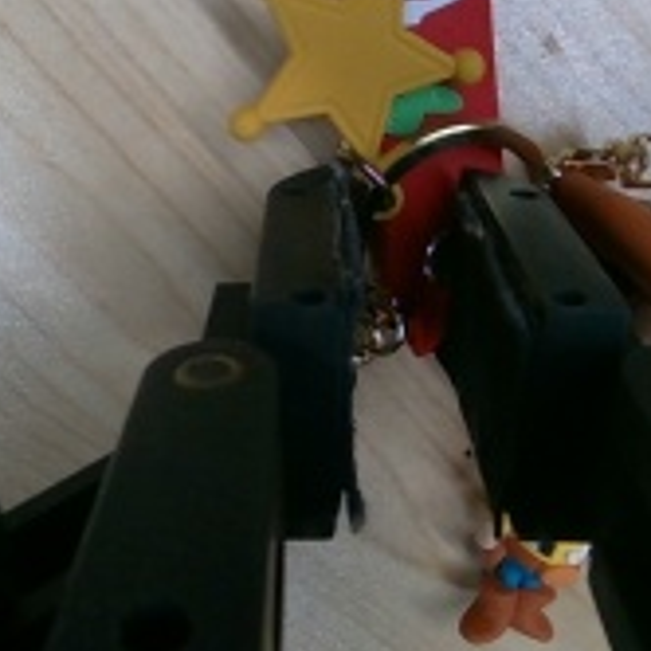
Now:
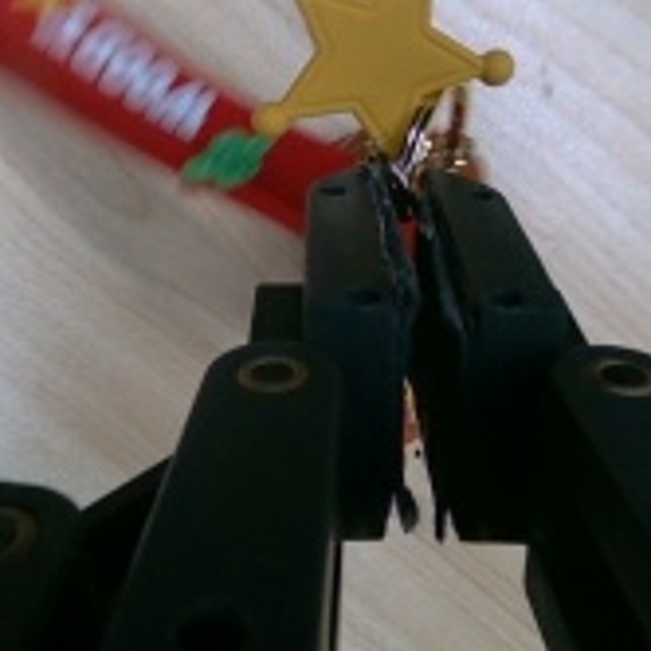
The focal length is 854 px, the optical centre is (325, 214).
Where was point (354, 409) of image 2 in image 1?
on the gripper
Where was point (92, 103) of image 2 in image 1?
moved
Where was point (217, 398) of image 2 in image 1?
on the gripper
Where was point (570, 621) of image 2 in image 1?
on the gripper
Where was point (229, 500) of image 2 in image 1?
on the gripper
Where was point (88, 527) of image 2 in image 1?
on the gripper
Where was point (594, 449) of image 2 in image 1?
on the gripper
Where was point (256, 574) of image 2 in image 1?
on the gripper
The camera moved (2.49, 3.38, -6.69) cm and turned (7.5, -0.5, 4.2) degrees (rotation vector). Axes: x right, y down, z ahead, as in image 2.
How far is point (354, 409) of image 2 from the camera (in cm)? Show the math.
In image 1: it moves with the camera, so can't triangulate
Depth by eye ≈ 8.2 cm
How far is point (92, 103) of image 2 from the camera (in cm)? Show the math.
In image 1: it moved, so can't triangulate
Depth by eye ≈ 15.9 cm
